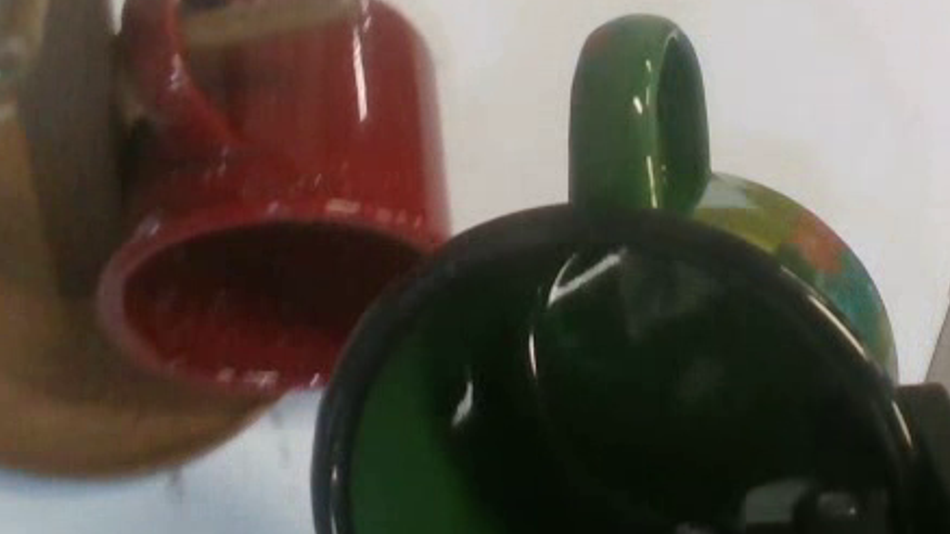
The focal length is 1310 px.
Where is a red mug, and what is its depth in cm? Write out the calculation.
Pixel: (283, 150)
Edge pixels: (126, 170), (446, 197)
Size in the image = √((446 − 126)² + (197 − 170)²) = 321 px
Physical size ≈ 8.3 cm
Distance = focal length × physical size ÷ size in the image = 1310 × 8.3 ÷ 321 = 33.9 cm
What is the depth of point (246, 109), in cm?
34.0
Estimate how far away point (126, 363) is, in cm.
40.7
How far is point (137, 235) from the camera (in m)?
0.320
